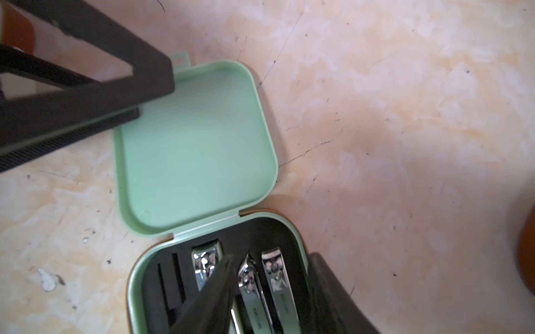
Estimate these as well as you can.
- Based on the image, should the gripper go left or right to approach the green case at (196, 145)?
- Left
- Considering only vertical motion in the image, which direction moves the gripper toward the clippers at (273, 277)?
- Down
- in the photo, does the clippers at (273, 277) have to go down or up to get to the green case at (196, 145)?
- Up
